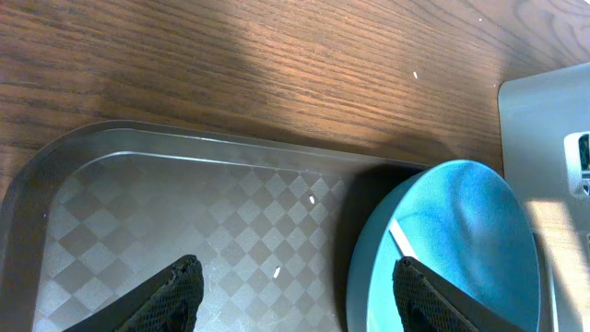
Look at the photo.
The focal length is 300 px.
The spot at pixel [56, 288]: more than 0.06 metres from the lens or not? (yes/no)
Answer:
yes
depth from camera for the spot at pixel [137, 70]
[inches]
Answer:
6.7 inches
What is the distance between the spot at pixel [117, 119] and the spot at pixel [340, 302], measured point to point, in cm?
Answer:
19.1 centimetres
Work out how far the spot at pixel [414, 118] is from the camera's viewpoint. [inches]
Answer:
10.9 inches
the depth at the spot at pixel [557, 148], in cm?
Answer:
30.4 centimetres
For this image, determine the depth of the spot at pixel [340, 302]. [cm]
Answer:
22.0 centimetres
